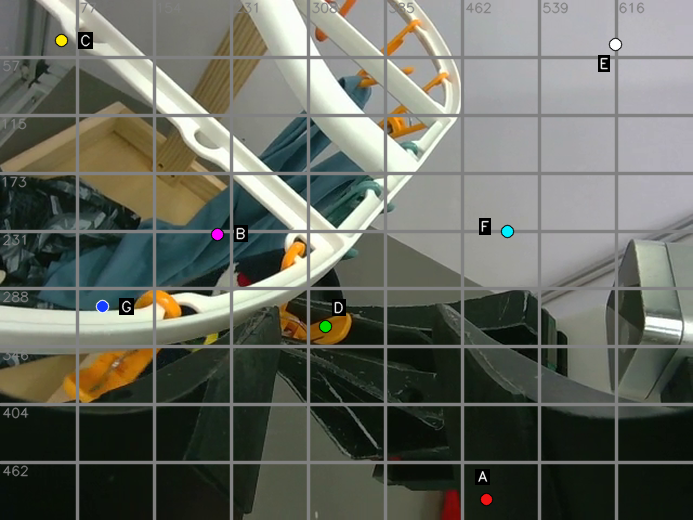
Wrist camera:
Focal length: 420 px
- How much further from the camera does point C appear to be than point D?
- Around 0.473 metres
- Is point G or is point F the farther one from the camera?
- Point F
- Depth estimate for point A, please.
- Around 0.087 metres
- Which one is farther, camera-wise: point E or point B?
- Point E
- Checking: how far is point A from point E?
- Around 0.750 metres
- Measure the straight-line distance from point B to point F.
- Around 0.693 metres
